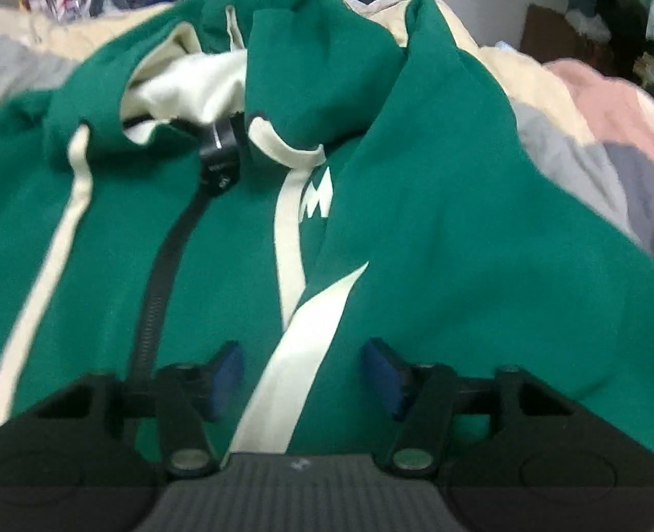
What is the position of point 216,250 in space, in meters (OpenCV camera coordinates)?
(-0.064, -0.009, 0.213)

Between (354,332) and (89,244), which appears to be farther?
(89,244)

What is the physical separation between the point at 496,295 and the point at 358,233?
0.07m

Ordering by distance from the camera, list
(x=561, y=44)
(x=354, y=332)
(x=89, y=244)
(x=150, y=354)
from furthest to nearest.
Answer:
(x=561, y=44) > (x=89, y=244) > (x=150, y=354) > (x=354, y=332)

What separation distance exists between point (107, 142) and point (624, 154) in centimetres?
44.0

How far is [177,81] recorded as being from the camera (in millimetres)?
229

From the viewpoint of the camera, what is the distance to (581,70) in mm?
374

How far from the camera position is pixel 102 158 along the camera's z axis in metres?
0.24

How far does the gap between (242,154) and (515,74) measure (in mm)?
326

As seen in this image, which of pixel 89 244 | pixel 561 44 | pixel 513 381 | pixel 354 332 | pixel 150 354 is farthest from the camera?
pixel 561 44

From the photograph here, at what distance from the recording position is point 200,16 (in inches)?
11.10

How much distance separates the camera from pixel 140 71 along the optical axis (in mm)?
216

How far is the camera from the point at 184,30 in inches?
9.46

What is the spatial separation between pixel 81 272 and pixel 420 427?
0.22 meters

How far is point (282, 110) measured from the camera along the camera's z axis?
0.22 meters

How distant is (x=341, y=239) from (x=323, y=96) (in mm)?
107

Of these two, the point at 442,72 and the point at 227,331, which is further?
the point at 442,72

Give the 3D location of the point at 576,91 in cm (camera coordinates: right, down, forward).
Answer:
(29.9, -20.3, 34.7)

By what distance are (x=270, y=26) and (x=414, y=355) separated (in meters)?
0.28

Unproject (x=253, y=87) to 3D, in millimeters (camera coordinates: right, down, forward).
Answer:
(-47, -116, 227)

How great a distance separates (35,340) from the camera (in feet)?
0.56

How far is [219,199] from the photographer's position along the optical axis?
0.782ft

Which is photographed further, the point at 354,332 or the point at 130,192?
the point at 130,192
